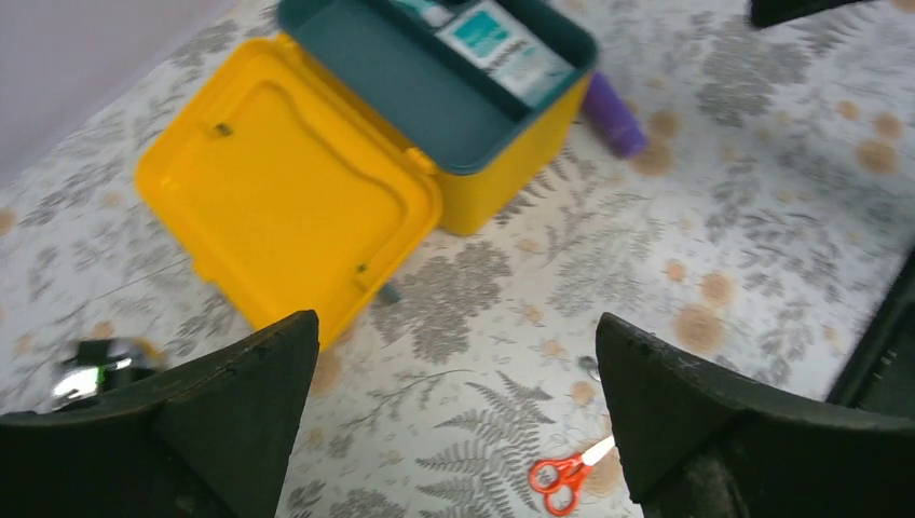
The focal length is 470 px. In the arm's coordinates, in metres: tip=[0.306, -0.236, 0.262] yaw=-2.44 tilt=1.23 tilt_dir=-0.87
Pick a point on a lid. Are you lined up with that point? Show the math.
Lid: pixel (297, 204)
Where the gripper would land if lowered straight down: (463, 393)
Offset right in the picture ≈ -0.127 m
Offset up in the picture ≈ 0.133 m
Picture right, in the arm's axes = (cos(yaw), sin(yaw)) = (cos(-2.44), sin(-2.44)) = (-0.764, -0.645)
Picture up, in the arm's axes = (-sin(yaw), cos(yaw)) = (0.645, -0.764)
Move = offset right · picture right + offset up · picture up = -0.127 · (-0.764, -0.645) + 0.133 · (0.645, -0.764) = (0.183, -0.020) m
Goal = tip + move = (0.306, -0.236) + (0.183, -0.020) = (0.489, -0.256) m
Distance to move = √(0.183² + (-0.020)²) = 0.184 m
Lined up (within 0.02 m)? 0.184 ≥ 0.02, so no
